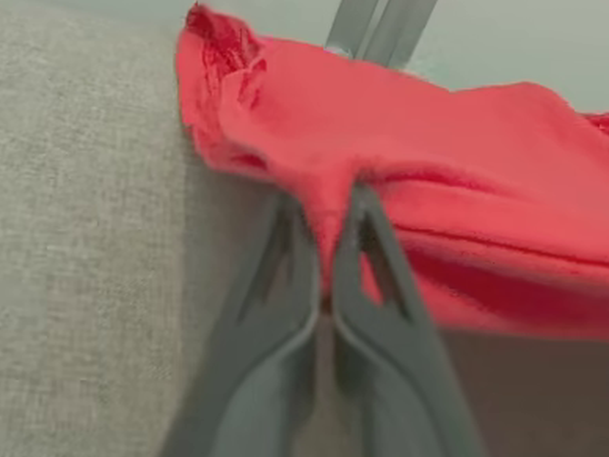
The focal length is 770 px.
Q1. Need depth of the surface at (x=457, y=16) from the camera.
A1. around 65.0 cm

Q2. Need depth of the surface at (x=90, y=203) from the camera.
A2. around 21.6 cm

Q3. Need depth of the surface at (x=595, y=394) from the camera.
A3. around 22.1 cm

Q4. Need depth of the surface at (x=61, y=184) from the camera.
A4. around 21.8 cm

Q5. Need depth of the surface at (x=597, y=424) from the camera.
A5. around 21.3 cm

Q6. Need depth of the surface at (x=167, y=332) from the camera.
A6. around 19.0 cm

